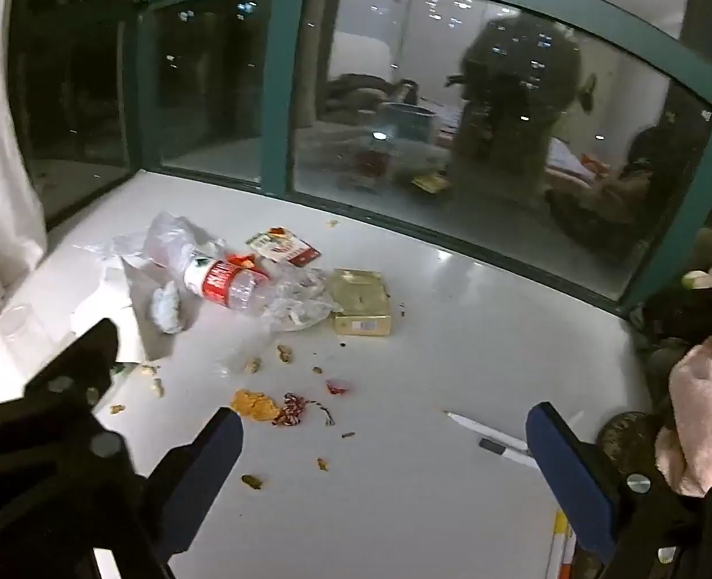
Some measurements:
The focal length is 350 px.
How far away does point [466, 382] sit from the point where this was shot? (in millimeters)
approximately 433 mm
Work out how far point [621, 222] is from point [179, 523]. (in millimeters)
approximately 738 mm
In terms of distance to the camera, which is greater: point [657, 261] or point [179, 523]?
point [657, 261]
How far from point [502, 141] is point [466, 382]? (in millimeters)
approximately 418 mm
